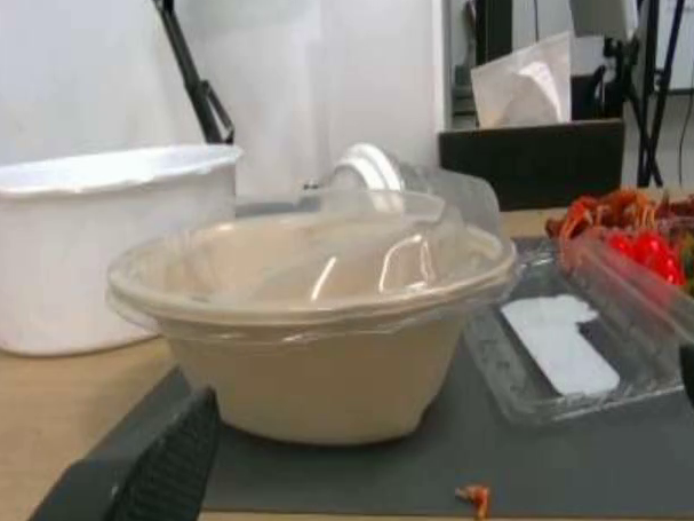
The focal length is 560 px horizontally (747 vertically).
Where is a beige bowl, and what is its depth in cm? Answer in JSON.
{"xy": [309, 318], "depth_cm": 20.5}
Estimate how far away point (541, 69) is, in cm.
67.9
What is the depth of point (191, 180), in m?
0.39
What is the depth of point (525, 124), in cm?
69.5
